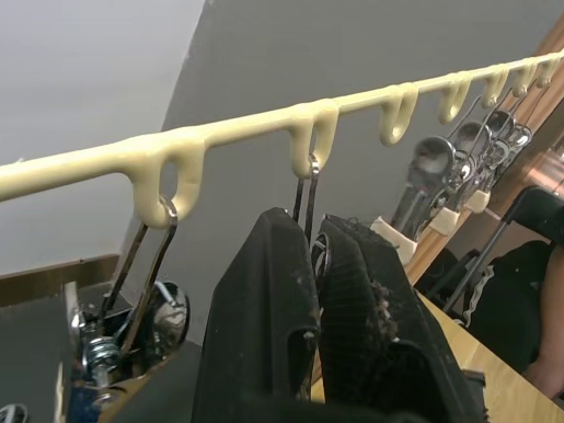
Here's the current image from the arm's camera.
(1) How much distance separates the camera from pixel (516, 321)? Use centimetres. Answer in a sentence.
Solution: The distance between the lens and pixel (516, 321) is 91.9 cm.
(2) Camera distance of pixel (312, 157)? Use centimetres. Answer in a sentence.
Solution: The z-distance from the camera to pixel (312, 157) is 12.0 cm.
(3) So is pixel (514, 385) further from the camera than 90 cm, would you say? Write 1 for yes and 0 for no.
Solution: 0
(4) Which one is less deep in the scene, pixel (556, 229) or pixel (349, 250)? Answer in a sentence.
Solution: Depth-wise, of pixel (556, 229) and pixel (349, 250), the nearer is pixel (349, 250).
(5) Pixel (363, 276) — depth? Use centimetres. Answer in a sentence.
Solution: The range from the camera to pixel (363, 276) is 7.4 cm.
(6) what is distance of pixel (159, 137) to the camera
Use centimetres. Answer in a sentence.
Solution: Seen from the camera, pixel (159, 137) lies at a depth of 9.1 cm.
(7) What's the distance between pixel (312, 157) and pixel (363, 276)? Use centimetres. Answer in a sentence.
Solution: Pixel (312, 157) and pixel (363, 276) sit about 5.3 cm from each other.
